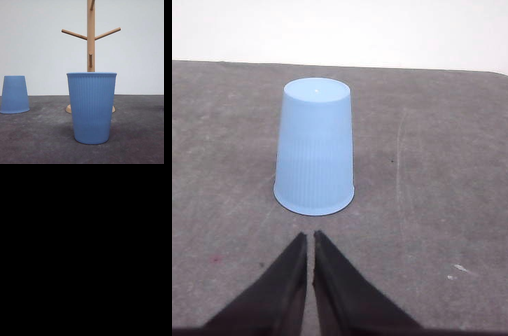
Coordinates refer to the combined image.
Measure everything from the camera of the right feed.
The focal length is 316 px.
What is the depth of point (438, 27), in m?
0.64
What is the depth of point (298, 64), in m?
0.69
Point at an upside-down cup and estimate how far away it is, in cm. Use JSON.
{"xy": [315, 146], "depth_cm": 26.3}
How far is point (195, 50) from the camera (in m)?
0.68
